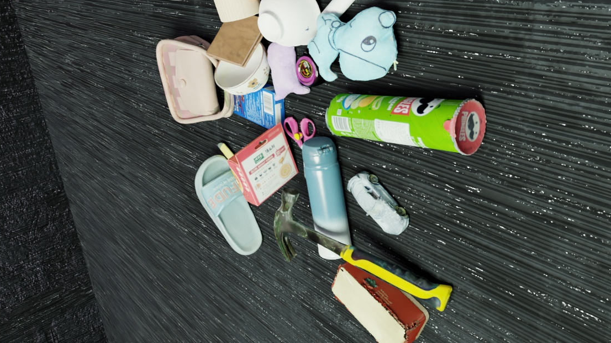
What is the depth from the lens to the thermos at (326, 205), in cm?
91.3
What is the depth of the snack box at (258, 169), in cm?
96.2
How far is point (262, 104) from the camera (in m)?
1.01
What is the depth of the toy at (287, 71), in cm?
90.7
